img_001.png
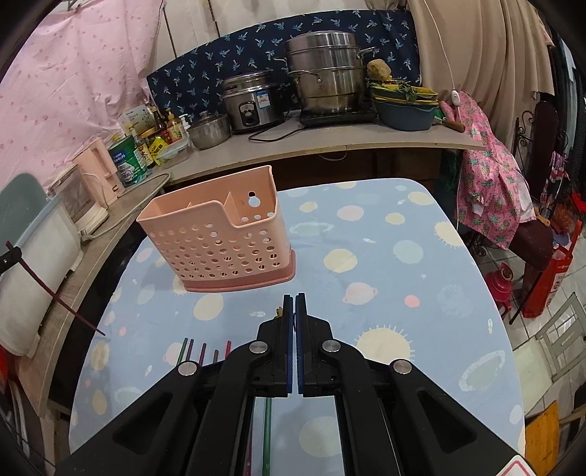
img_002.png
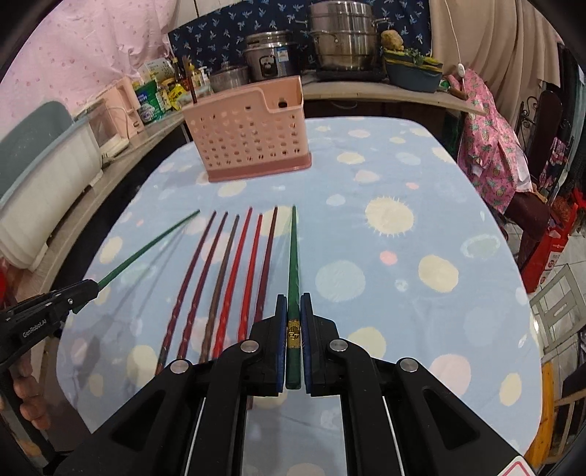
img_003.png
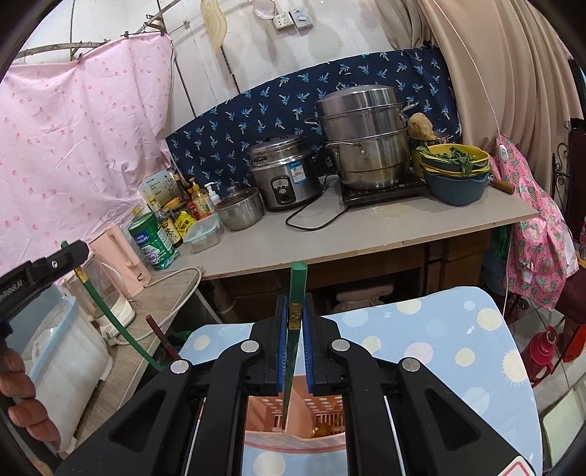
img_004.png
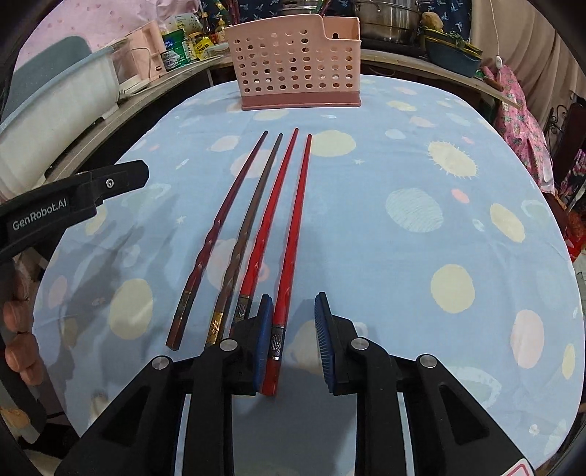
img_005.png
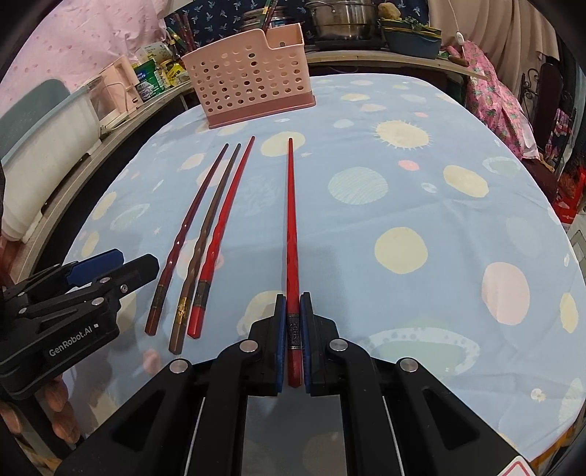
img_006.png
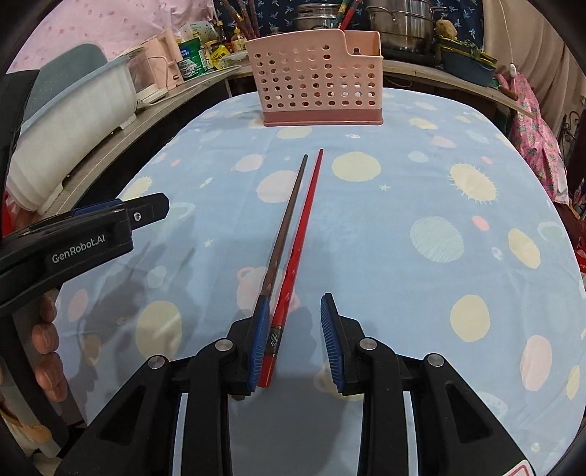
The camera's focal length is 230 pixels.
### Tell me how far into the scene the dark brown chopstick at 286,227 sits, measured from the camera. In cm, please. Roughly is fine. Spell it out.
nineteen centimetres

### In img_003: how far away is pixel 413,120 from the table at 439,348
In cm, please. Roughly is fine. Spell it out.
seventy-two centimetres

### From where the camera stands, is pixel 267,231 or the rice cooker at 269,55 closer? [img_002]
pixel 267,231

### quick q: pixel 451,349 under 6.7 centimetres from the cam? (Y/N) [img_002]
N

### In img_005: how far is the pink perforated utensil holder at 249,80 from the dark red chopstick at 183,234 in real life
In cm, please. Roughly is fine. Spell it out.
twenty-five centimetres

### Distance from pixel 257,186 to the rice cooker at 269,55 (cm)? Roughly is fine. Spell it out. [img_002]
eighty centimetres

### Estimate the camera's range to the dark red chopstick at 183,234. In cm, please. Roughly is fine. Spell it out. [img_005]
eighteen centimetres

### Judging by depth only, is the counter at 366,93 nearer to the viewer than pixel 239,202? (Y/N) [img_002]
N

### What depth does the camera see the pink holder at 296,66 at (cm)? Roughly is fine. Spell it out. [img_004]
twenty-four centimetres

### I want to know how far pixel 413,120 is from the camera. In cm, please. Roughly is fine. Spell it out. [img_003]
sixty-three centimetres

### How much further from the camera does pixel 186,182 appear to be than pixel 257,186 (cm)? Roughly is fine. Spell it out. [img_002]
six centimetres

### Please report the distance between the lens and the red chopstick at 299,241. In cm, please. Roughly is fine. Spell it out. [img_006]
seventeen centimetres

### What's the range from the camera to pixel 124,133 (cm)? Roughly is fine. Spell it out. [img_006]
thirty-three centimetres

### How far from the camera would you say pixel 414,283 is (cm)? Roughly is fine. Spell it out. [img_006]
fourteen centimetres

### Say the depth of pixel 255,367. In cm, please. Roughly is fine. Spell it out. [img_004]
seven centimetres

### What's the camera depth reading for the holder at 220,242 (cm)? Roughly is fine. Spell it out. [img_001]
twenty-seven centimetres

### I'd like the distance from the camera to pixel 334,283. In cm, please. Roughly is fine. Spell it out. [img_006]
fifteen centimetres

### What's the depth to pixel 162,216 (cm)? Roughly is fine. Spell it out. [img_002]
thirty-four centimetres

